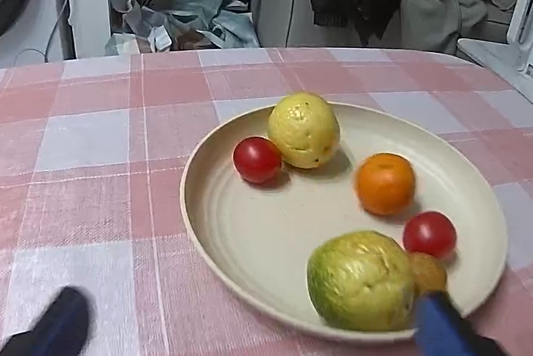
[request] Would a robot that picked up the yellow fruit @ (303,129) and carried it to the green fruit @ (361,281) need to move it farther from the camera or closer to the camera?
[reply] Closer.
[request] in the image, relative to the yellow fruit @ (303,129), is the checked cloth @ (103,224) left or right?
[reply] Left.
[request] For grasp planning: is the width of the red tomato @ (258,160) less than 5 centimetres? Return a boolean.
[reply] True
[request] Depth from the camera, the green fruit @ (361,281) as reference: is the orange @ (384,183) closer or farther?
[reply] Farther.
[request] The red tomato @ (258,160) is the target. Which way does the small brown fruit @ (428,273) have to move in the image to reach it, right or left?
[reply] Left.
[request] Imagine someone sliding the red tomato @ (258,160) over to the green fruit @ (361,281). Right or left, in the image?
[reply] Right.
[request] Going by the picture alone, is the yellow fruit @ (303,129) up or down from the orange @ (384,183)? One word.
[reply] Up.
